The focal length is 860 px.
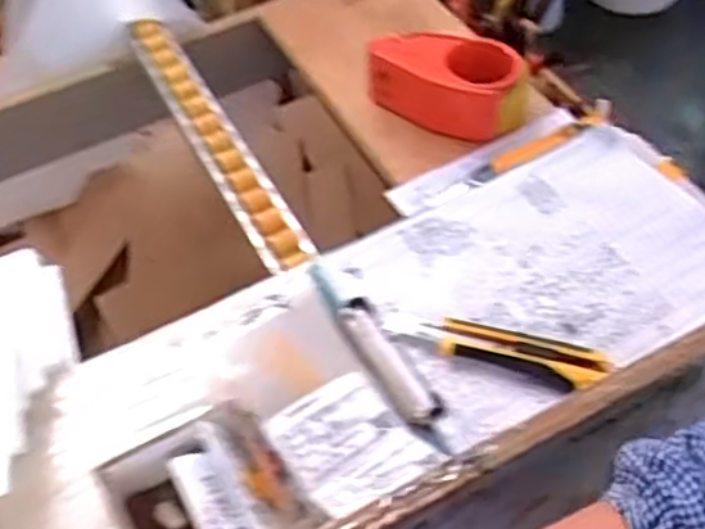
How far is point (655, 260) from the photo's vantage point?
68.9 centimetres

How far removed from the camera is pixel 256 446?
0.599m

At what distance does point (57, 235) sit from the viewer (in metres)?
1.528

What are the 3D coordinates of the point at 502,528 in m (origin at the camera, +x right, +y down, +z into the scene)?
(0.106, 0.185, 0.608)

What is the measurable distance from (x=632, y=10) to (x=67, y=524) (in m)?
2.201

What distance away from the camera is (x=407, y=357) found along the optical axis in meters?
0.645

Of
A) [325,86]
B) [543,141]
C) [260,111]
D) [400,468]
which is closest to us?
[400,468]

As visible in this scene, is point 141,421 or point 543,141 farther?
point 543,141

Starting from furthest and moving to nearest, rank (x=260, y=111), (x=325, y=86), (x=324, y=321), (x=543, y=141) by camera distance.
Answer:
(x=260, y=111), (x=325, y=86), (x=543, y=141), (x=324, y=321)

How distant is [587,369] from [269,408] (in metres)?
0.232

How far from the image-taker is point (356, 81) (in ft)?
3.017

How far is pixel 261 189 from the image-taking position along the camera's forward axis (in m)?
0.811

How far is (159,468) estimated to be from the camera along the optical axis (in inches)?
22.04

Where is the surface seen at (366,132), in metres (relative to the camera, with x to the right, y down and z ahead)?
(0.015, -0.136, 0.893)

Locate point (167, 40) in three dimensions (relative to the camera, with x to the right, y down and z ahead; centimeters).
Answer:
(-20.3, -24.6, 94.5)

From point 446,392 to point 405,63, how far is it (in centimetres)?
37.2

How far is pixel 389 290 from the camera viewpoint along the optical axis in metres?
0.681

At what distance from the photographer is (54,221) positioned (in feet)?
4.983

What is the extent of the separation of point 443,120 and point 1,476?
52.9 centimetres

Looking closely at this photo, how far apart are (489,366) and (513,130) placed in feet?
1.028

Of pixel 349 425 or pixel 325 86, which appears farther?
pixel 325 86

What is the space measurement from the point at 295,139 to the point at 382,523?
111.5 cm

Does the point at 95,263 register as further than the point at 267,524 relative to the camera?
Yes
